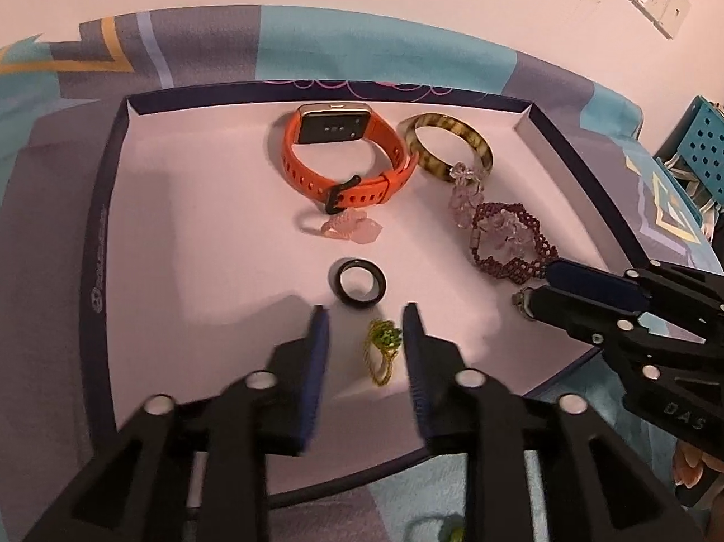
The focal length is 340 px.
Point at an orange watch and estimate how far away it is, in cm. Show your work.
Pixel: (315, 122)
Endpoints: (292, 114), (391, 196)
Size in the image = sqrt((391 - 292)^2 + (196 - 114)^2) = 129 px
Real size ≈ 6.7 cm
Depth = focal length * real size / size in the image = 340 * 6.7 / 129 = 17.7 cm
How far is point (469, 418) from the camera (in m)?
0.068
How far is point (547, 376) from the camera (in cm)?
14.2
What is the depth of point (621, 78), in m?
0.387
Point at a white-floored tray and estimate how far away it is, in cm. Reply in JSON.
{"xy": [222, 265], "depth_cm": 13.5}
